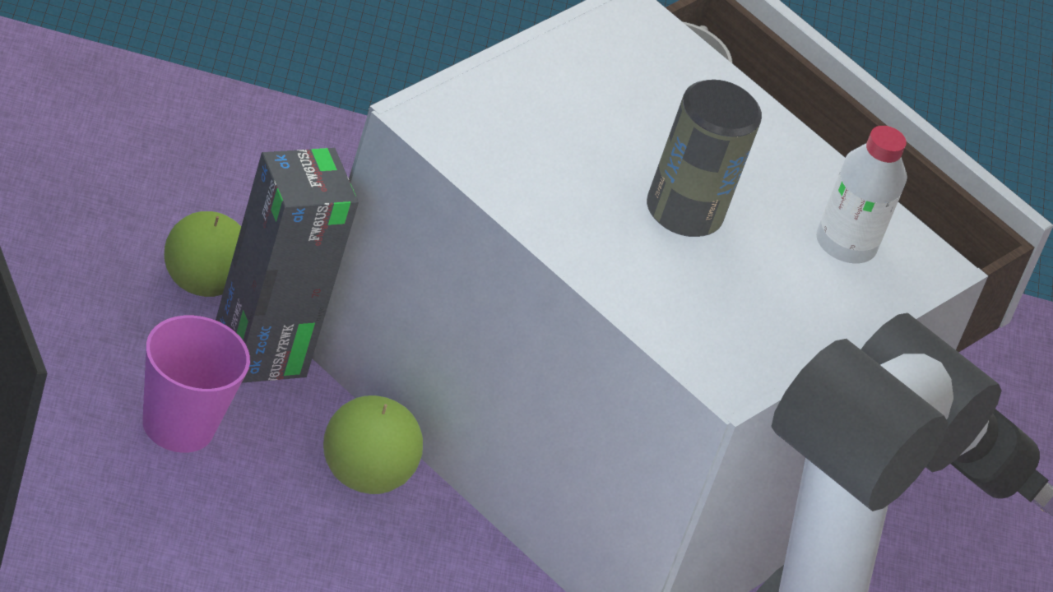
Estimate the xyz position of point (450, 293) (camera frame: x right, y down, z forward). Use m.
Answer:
(-0.063, -0.002, 3.673)

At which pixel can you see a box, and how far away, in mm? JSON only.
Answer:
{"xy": [288, 259], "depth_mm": 3701}

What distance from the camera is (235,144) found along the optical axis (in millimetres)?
4010

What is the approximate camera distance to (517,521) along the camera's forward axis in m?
3.73

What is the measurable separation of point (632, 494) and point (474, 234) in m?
0.25

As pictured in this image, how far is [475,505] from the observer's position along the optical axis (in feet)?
12.33

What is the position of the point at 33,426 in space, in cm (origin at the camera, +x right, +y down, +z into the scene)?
(-34.3, 9.1, 309.7)

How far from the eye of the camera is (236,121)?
4032 mm

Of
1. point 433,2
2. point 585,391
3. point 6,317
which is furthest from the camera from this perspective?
point 433,2

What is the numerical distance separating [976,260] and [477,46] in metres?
1.87

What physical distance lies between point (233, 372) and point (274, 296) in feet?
0.24

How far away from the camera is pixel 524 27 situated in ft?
18.63

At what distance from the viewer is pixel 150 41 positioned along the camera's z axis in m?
5.49

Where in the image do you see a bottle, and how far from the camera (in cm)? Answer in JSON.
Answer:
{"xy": [864, 197], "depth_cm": 361.6}

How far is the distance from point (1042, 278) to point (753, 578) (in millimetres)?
1895

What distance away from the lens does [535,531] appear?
12.185 feet

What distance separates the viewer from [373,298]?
374.7 centimetres

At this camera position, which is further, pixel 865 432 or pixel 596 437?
pixel 596 437

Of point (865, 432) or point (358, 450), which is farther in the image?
point (358, 450)
